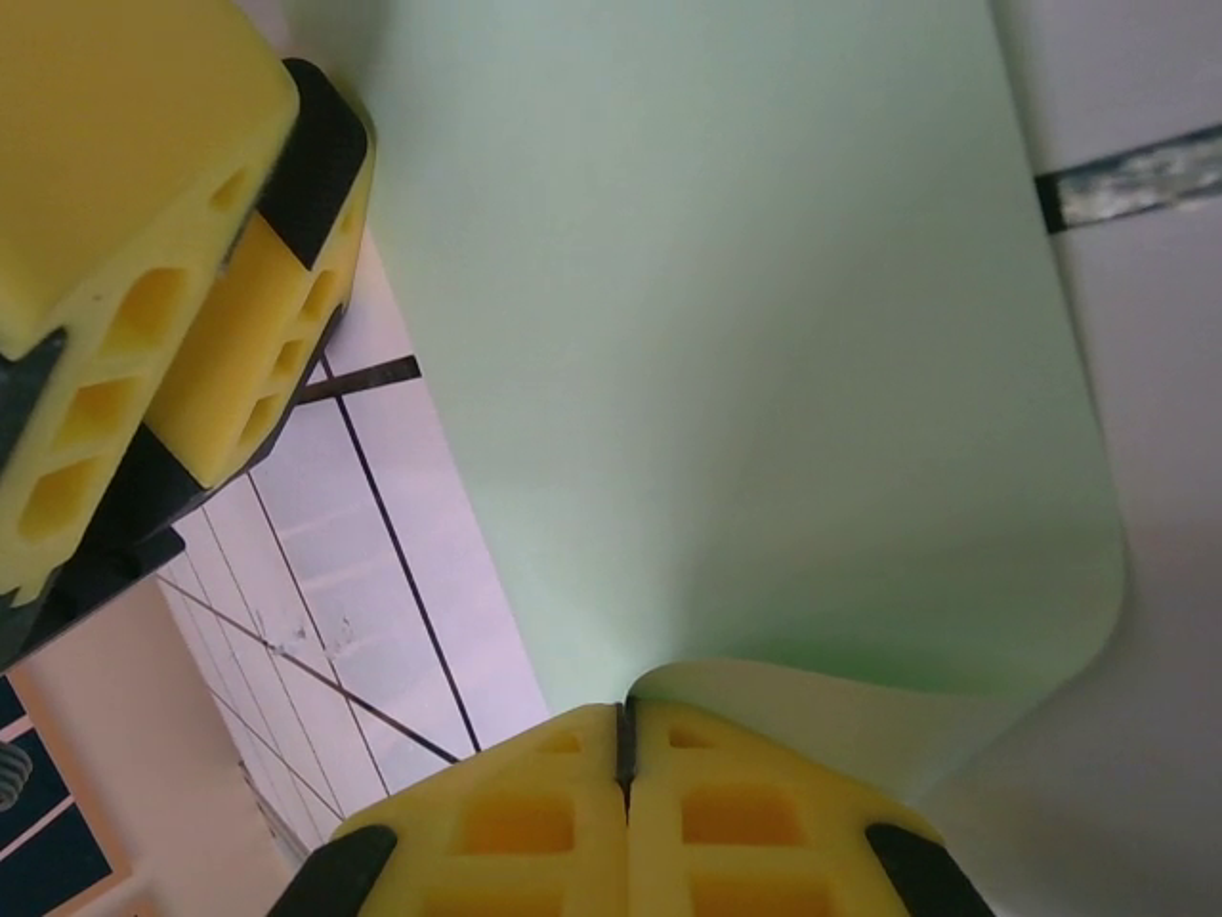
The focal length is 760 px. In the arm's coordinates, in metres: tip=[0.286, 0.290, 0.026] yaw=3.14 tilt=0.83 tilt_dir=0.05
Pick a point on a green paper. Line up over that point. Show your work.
Green paper: at (718, 258)
Where the gripper would land: (704, 686)
Error right in the image ≈ 0.000 m
Error up in the image ≈ 0.057 m
Image right, in the arm's axes = (cos(yaw), sin(yaw)) = (cos(3.14), sin(3.14)) = (-1.000, 0.002)
Image up, in the arm's axes = (-sin(yaw), cos(yaw)) = (-0.002, -1.000)
Move = error right × image right + error up × image up = 0.000 × (-1.000, 0.002) + 0.057 × (-0.002, -1.000) = (0.000, -0.057) m
New position = tip + move = (0.286, 0.290) + (0.000, -0.057) = (0.286, 0.233) m
Distance to move = √(0.000² + (-0.057)²) = 0.057 m
Lined up before moving (within 0.02 m)? 0.057 ≥ 0.02, so no
